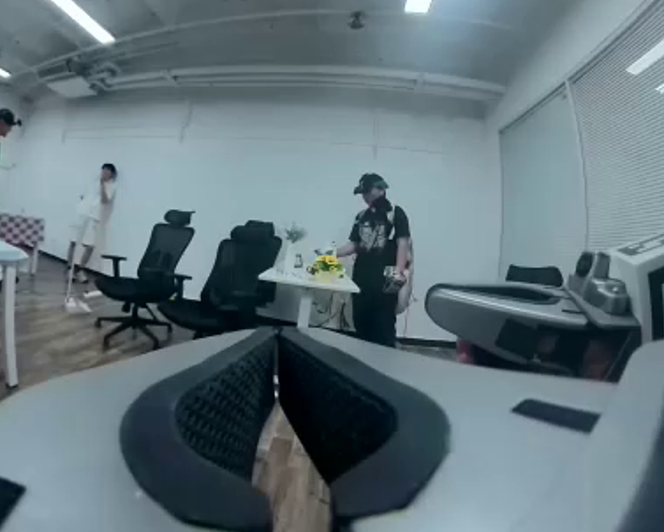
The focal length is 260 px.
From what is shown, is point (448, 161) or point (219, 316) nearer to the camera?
point (219, 316)

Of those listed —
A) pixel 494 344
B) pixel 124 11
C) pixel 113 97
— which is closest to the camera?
pixel 494 344

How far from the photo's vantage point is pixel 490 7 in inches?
70.15

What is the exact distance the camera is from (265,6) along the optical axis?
6.790ft

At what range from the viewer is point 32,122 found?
246.5 centimetres

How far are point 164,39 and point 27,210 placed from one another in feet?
12.379

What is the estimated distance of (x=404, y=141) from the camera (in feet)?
9.075

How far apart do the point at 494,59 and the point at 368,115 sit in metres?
1.708

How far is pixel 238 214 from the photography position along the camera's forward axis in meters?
2.814

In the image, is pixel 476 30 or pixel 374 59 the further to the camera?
pixel 374 59

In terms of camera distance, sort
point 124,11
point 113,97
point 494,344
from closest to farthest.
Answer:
point 494,344 < point 124,11 < point 113,97

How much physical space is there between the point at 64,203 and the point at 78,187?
389 millimetres

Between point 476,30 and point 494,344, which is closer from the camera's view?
point 494,344

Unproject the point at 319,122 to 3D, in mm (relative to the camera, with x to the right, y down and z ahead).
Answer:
(-94, -1625, 2742)

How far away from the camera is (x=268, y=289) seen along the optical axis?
95.98 inches

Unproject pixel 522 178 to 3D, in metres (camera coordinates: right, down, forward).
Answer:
(1.878, -0.732, 2.308)

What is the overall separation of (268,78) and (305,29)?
0.709 metres

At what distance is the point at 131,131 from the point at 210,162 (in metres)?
1.454

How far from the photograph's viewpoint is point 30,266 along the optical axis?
7.165ft

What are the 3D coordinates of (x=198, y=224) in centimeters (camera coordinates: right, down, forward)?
(-155.7, -44.0, 282.3)

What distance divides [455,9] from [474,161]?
165.7 cm

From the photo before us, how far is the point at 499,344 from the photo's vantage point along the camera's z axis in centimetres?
15.5

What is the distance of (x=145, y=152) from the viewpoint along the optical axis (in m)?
2.717
